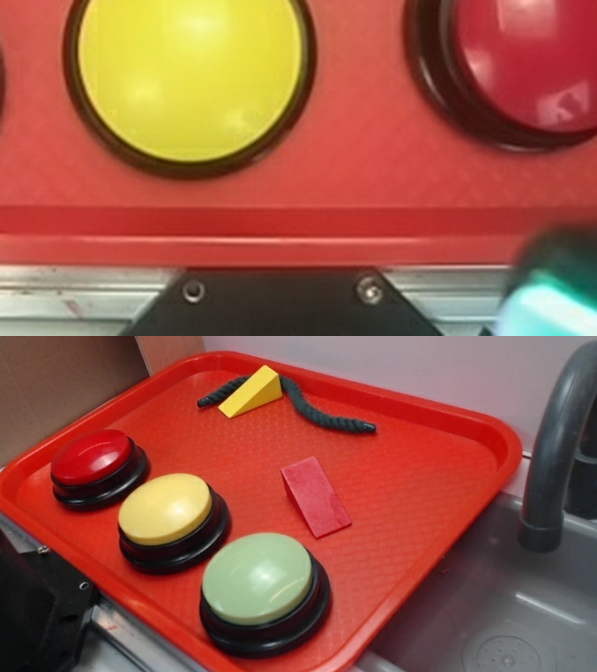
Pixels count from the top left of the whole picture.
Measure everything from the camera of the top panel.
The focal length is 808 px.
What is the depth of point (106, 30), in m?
0.260
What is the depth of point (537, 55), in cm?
25.8
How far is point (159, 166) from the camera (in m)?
0.274
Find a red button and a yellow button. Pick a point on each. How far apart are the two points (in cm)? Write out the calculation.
Red button: at (539, 23), depth ≈ 25.7 cm
Yellow button: at (189, 55), depth ≈ 25.6 cm
Gap in the image plane ≈ 11.3 cm
Depth gap = 25.7 - 25.6 = 0.1 cm
Distance = √(gap in the image plane² + depth gap²) = √(11.3² + 0.1²) = 11.3 cm
